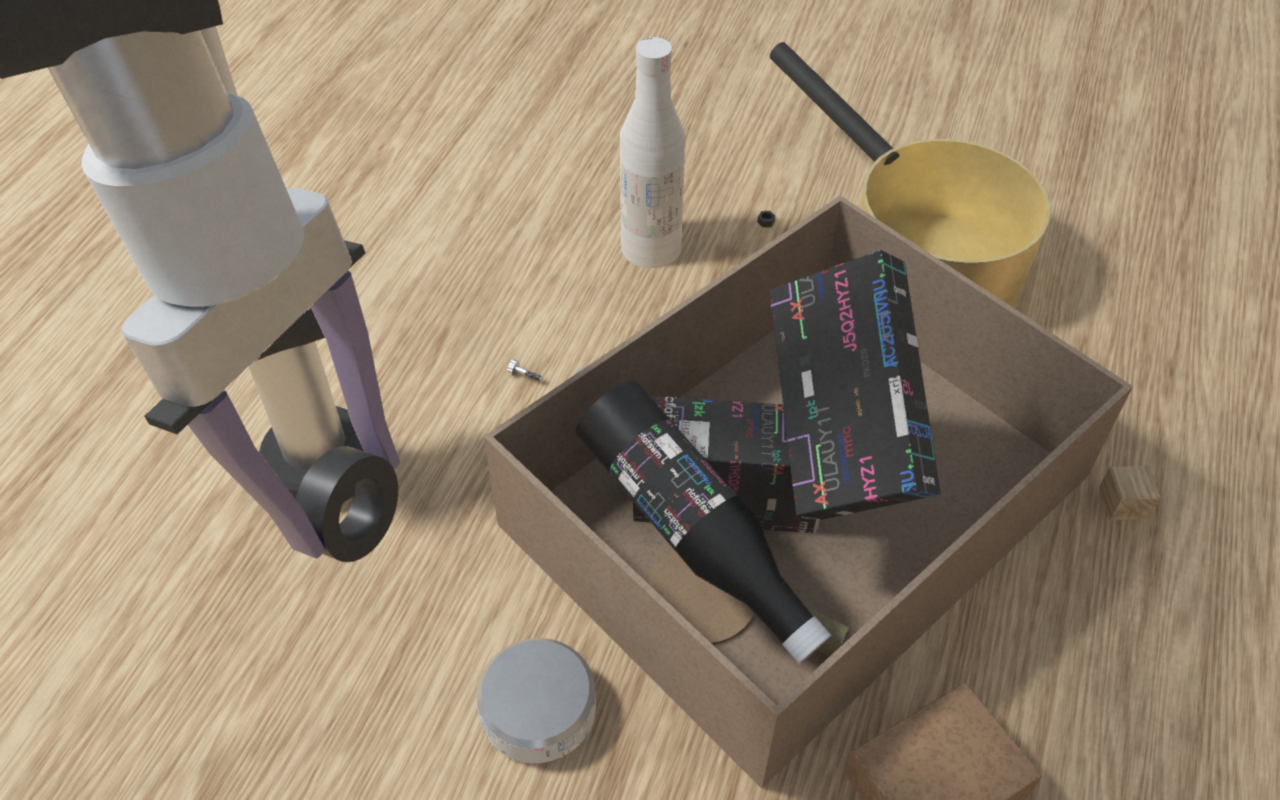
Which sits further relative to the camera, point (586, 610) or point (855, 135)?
point (855, 135)

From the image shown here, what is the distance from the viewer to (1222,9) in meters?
1.456

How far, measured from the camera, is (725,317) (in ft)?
3.390

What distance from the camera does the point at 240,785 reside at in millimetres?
842

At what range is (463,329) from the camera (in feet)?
3.669

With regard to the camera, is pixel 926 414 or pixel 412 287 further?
pixel 412 287

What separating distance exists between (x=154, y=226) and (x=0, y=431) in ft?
2.354

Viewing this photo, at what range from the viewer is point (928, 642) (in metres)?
0.914

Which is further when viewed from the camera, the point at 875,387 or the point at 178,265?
the point at 875,387

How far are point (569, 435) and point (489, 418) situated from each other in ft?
0.377

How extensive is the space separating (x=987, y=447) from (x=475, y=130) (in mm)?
648

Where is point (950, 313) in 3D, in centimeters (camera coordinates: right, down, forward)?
(26.7, -7.4, 102.5)

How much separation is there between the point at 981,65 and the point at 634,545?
76.9 centimetres

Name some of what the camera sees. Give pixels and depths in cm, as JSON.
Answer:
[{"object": "bolt", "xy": [523, 371], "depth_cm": 107.3}, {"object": "bottle", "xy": [695, 511], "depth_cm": 83.1}]

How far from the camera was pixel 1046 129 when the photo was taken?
1.308 meters

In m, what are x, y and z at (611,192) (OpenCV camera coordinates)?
(-0.030, -0.216, 1.241)

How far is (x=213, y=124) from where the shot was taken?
0.434m

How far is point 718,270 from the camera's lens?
3.834 ft
